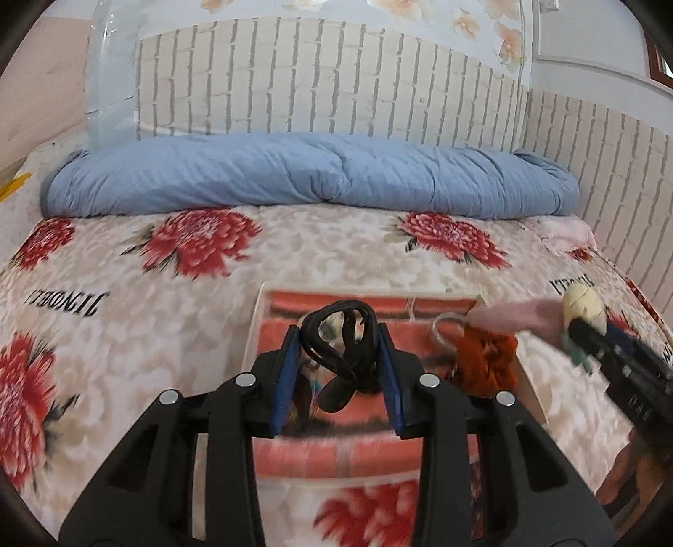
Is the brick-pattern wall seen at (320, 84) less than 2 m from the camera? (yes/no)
Yes
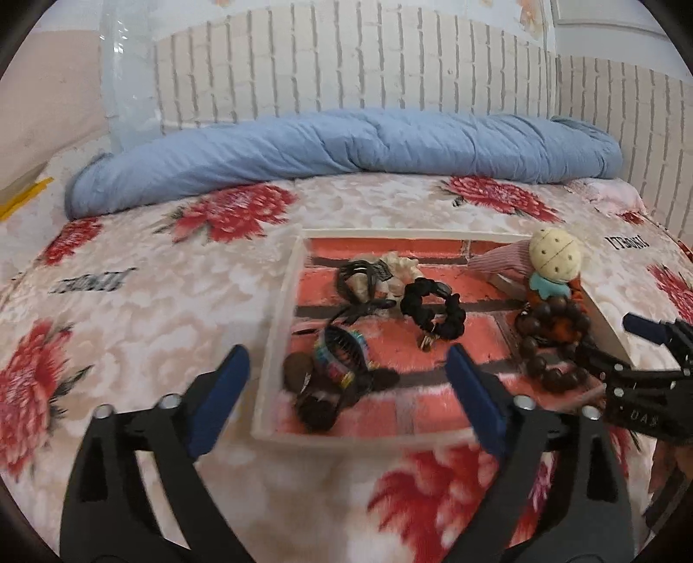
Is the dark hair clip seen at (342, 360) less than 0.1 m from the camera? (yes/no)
No
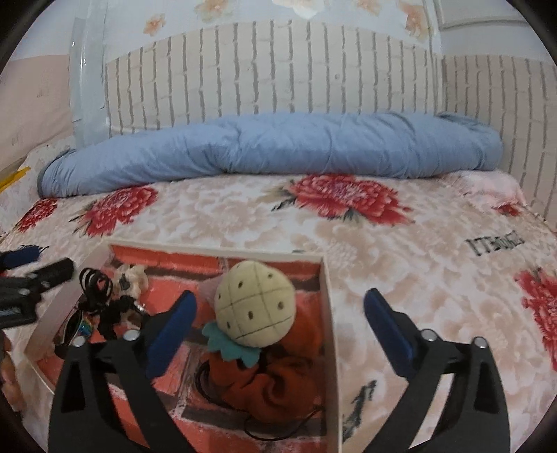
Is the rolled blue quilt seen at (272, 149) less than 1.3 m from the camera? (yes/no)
Yes
